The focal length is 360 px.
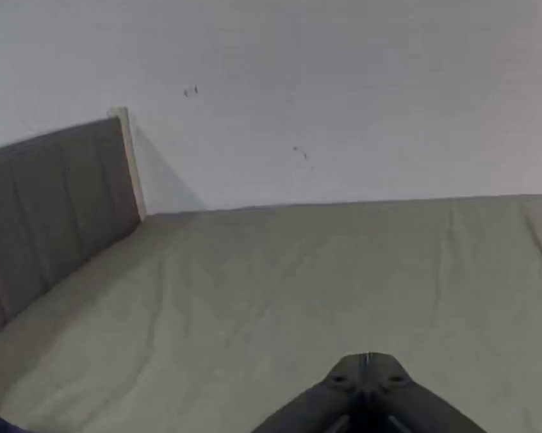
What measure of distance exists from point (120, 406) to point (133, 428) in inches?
1.95

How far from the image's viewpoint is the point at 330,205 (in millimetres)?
1071

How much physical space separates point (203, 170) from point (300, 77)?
0.428 metres

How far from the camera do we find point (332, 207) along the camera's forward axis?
3.463 feet

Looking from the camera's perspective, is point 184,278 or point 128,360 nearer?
point 128,360

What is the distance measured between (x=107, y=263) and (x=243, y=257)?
0.377 metres

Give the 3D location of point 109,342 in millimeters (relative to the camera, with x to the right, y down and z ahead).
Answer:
(-287, 211, 580)

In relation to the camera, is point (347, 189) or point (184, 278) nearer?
point (184, 278)

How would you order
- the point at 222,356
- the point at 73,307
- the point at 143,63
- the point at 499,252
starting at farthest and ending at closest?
the point at 143,63
the point at 73,307
the point at 499,252
the point at 222,356

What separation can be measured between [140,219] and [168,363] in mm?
815

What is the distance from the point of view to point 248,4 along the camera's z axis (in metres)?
0.965

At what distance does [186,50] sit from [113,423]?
1.008 m

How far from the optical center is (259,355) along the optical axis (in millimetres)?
500

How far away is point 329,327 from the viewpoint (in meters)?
0.531

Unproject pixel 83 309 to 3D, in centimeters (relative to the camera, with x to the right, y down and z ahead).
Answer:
(-39.7, 18.7, 69.5)

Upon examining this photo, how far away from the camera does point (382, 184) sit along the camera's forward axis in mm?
1045

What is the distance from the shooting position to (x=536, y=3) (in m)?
0.730

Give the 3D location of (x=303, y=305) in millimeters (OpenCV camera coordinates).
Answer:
(52, 150, 600)

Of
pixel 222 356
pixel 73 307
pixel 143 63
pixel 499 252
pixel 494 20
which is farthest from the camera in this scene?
pixel 143 63

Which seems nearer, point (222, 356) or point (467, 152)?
point (222, 356)

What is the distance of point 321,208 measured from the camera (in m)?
1.057

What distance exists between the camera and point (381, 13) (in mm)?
878

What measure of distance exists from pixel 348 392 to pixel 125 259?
925mm
